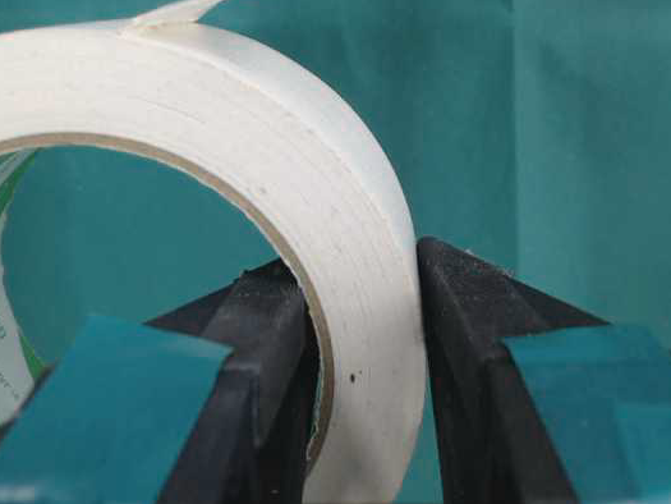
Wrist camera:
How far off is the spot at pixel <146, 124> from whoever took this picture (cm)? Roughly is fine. roughly 11 cm
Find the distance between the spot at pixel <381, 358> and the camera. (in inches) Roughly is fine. roughly 5 in
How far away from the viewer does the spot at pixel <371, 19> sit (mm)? roughly 332 mm
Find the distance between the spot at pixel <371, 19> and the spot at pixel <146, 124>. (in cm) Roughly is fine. roughly 23 cm
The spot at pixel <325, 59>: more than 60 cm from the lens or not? no
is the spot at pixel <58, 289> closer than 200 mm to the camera no
